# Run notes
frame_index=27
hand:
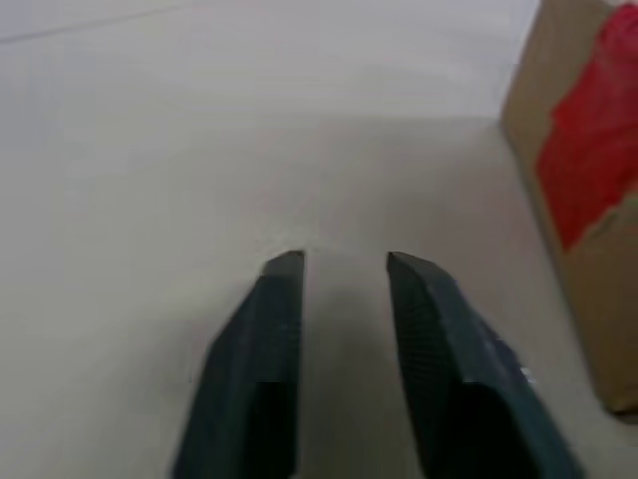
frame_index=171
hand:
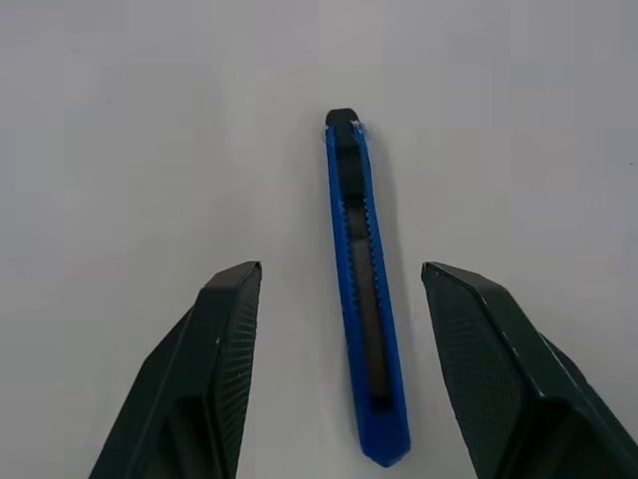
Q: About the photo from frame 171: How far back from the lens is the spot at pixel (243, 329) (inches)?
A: The camera is 3.1 inches from the spot at pixel (243, 329).
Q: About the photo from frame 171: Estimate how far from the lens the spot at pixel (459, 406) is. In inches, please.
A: I'd estimate 3.2 inches.
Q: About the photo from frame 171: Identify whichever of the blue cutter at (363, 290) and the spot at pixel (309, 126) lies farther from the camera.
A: It would be the spot at pixel (309, 126).
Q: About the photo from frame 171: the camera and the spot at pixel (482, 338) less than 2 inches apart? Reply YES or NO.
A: NO
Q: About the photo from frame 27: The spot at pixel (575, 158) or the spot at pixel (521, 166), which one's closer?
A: Looks like the spot at pixel (575, 158).
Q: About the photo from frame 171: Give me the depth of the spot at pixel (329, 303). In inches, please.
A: It's 4.8 inches away.
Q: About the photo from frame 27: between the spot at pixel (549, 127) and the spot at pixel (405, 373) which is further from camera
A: Probably the spot at pixel (549, 127).
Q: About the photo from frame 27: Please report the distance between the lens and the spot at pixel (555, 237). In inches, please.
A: About 4.8 inches.
